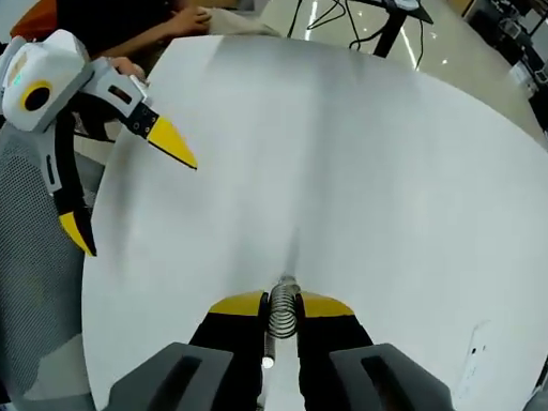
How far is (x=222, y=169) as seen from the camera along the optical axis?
25.2cm

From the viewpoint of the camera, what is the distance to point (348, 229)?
0.779 ft

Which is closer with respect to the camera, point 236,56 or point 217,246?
point 217,246

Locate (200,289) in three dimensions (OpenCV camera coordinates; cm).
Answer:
(-7.7, 8.9, 21.9)

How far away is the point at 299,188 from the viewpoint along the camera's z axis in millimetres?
248

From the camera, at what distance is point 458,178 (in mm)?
257

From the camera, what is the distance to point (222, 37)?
314 mm

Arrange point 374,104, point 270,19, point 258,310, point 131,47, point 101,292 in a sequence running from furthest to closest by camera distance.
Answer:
point 270,19 > point 131,47 > point 374,104 > point 101,292 > point 258,310

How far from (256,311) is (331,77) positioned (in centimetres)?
32.3

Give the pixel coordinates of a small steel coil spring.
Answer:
(283, 315)

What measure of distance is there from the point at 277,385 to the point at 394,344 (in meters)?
0.143

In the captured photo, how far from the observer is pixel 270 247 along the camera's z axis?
232 mm

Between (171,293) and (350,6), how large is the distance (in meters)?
2.600

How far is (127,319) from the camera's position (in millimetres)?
205

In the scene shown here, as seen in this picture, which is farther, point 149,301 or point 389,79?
point 389,79

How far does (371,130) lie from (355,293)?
0.674ft

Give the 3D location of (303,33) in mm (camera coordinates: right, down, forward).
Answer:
(219, -1297, 1349)

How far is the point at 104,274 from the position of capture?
0.712ft
